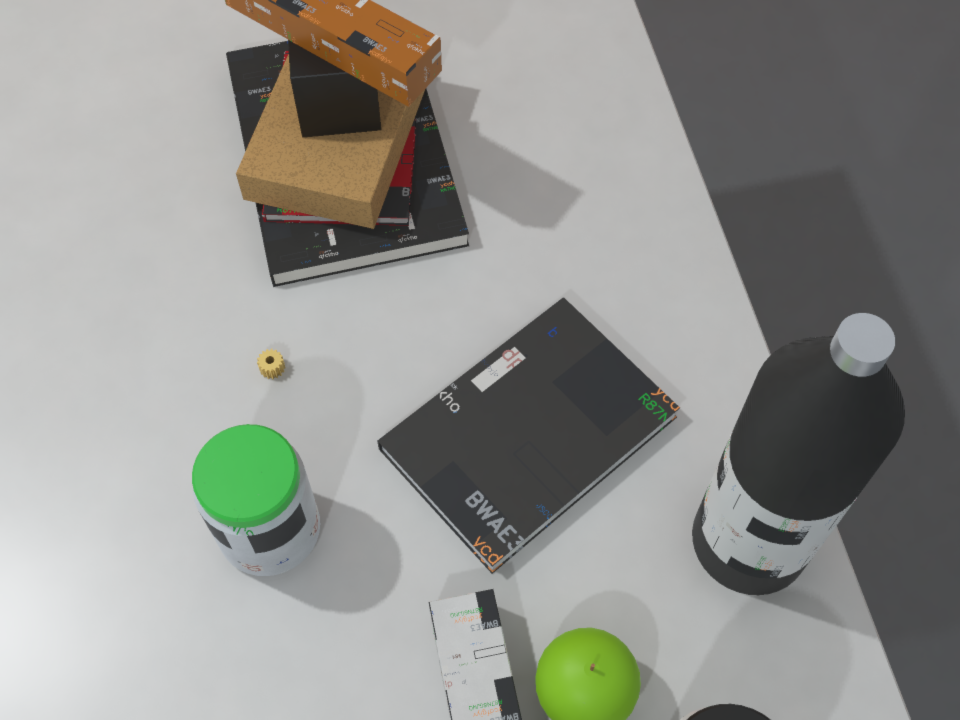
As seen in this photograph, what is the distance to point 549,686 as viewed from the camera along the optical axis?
0.813 metres

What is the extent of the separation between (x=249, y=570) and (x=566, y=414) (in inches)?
10.48

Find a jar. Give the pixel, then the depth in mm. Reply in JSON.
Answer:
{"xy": [256, 499], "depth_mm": 812}

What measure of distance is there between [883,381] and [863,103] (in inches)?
60.05

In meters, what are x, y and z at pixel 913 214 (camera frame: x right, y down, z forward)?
(0.695, -0.233, 1.956)

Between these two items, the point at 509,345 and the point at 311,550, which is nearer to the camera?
the point at 311,550

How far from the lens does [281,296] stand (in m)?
1.018

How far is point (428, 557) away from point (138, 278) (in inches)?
13.72

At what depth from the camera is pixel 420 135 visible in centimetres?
107.2

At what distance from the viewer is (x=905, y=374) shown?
1.820 m

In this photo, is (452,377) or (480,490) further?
(452,377)

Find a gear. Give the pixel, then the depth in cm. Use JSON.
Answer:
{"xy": [271, 364], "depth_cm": 97.2}

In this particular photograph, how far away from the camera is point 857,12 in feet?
7.083

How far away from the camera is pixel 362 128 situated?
1007 mm

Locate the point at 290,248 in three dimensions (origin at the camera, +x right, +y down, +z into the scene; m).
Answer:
(-0.158, -0.093, 1.017)

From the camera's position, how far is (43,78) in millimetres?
1128

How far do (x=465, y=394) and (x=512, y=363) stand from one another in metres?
0.046

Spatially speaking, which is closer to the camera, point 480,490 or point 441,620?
point 441,620

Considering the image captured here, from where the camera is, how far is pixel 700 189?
106.9 centimetres
